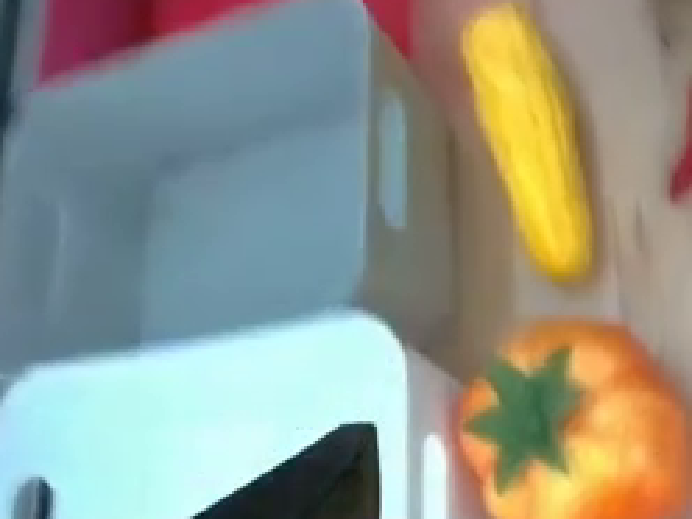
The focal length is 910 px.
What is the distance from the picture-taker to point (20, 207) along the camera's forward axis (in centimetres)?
45.3

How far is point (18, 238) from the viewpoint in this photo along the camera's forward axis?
1.473 ft

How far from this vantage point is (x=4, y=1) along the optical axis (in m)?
2.408

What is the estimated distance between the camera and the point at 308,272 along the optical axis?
0.432 m

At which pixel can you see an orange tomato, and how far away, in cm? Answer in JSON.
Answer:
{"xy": [573, 447], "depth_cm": 26.9}

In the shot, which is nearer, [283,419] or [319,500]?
[319,500]

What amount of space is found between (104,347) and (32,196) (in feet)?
0.258

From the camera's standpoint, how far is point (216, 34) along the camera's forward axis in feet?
1.308

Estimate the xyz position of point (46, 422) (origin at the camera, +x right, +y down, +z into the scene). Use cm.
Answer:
(-12.2, 6.9, 39.9)

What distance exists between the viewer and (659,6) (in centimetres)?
37.3

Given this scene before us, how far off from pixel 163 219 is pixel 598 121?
0.785 ft

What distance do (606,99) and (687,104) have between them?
0.118ft

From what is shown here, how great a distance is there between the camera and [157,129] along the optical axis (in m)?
0.469

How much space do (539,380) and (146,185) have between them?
288 mm

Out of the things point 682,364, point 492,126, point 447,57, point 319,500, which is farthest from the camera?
point 447,57

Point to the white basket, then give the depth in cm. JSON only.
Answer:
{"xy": [185, 428], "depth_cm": 43.4}

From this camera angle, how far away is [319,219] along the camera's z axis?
0.440 metres

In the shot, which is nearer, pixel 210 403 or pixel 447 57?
pixel 210 403

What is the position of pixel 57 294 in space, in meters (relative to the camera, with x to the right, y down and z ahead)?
(-0.133, 0.018, 0.457)
